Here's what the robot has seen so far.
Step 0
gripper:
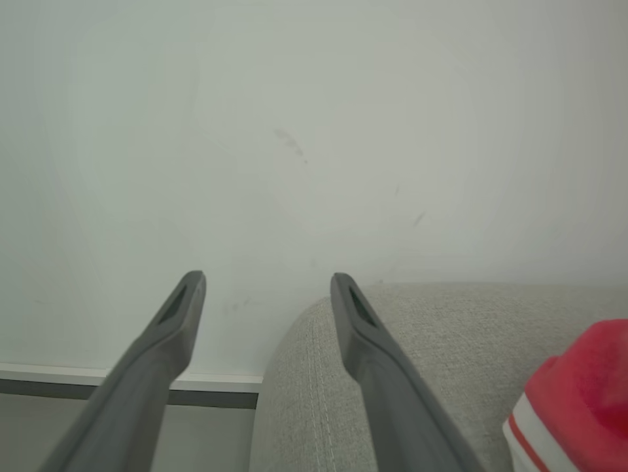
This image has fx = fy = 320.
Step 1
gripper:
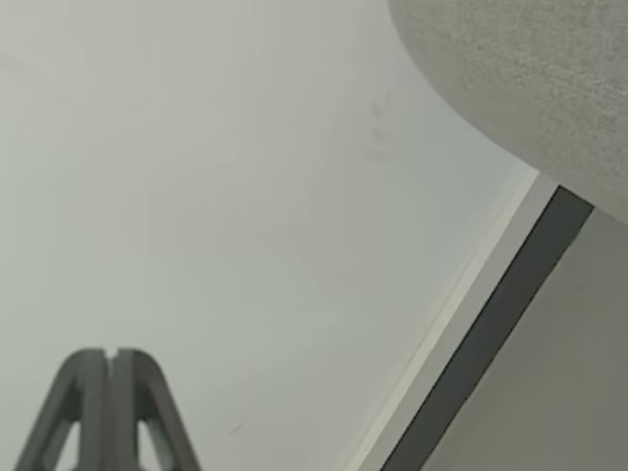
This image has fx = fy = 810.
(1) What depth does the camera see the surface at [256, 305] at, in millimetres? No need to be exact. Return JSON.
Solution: {"estimate_mm": 653}
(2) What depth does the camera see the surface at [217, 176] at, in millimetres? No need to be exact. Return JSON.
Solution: {"estimate_mm": 599}
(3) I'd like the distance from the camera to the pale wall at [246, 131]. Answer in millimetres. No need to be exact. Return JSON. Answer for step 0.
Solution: {"estimate_mm": 338}
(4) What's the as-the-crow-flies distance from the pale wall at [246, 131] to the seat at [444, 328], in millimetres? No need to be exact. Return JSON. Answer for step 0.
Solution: {"estimate_mm": 261}
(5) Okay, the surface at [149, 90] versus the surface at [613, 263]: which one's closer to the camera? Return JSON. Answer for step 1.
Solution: {"estimate": "surface at [149, 90]"}
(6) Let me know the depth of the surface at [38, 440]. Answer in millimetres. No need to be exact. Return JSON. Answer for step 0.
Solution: {"estimate_mm": 392}
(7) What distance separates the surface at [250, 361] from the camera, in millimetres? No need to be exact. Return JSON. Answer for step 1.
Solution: {"estimate_mm": 673}
